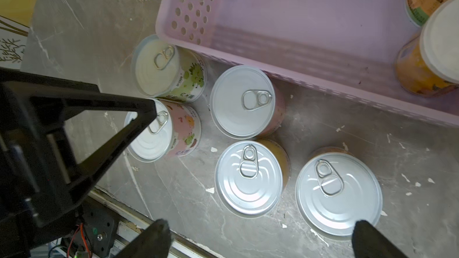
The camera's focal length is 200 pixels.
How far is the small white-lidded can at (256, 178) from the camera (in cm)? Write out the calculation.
True span ≈ 7.5 cm
Edges: (218, 161), (282, 190)
Span in pixels = √((282 - 218)² + (190 - 161)²) = 70 px
Depth = focal length × true span / span in pixels = 200 × 7.5 / 70 = 21.4 cm
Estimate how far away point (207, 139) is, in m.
0.29
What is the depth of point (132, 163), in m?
0.33
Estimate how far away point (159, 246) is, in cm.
8.9
